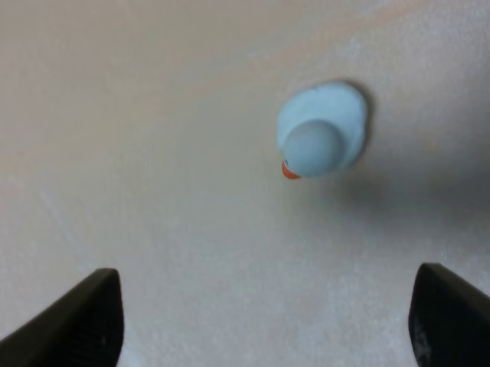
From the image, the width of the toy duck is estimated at 46 millimeters.
